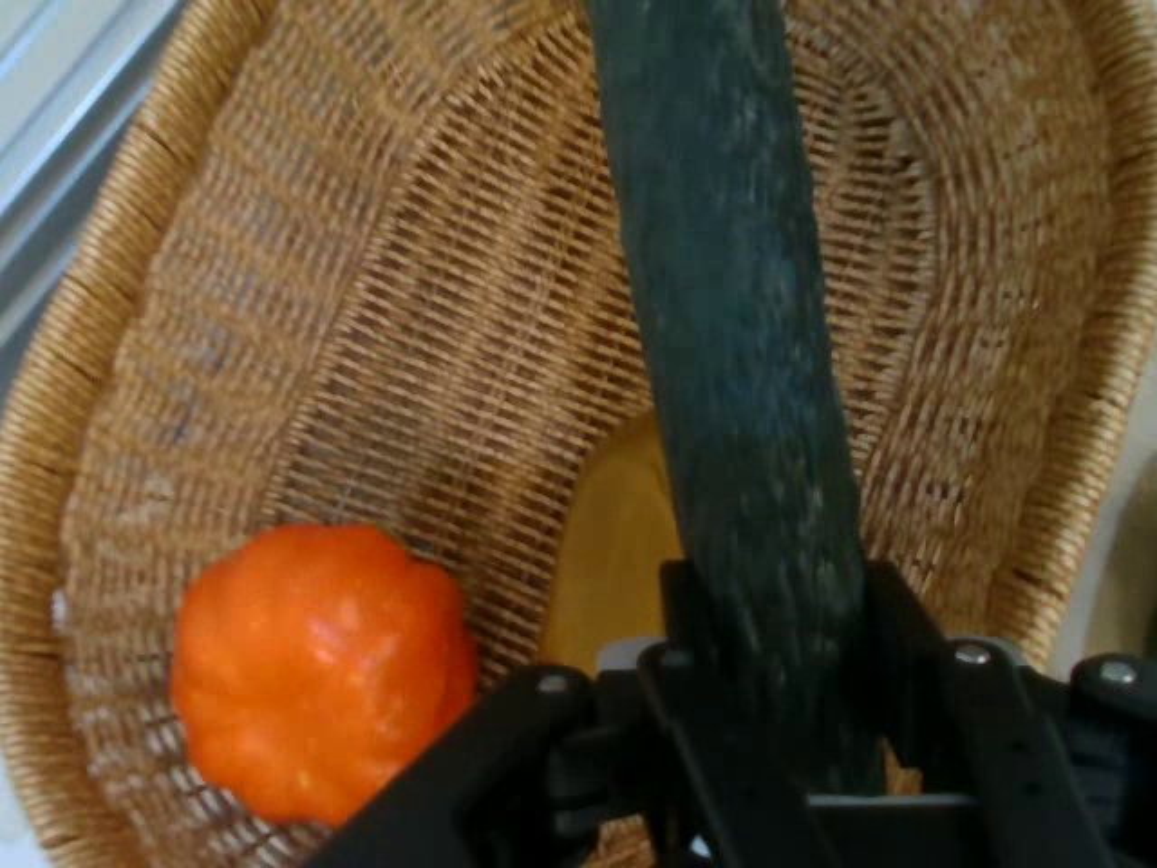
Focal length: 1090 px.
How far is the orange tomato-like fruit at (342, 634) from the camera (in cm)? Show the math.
Physical span ≈ 7.8 cm
Endpoints: (196, 767), (425, 561)
Span in pixels = √((425 - 196)² + (767 - 561)²) = 308 px
Depth = focal length · physical span / span in pixels = 1090 · 7.8 / 308 = 27.6 cm
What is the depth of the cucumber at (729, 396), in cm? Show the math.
Physical span ≈ 2.7 cm
Endpoints: (659, 408), (835, 379)
Span in pixels = √((835 - 659)² + (408 - 379)²) = 178 px
Depth = focal length · physical span / span in pixels = 1090 · 2.7 / 178 = 16.5 cm
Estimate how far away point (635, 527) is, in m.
0.27
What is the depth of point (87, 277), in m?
0.31
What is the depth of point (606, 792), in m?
0.13
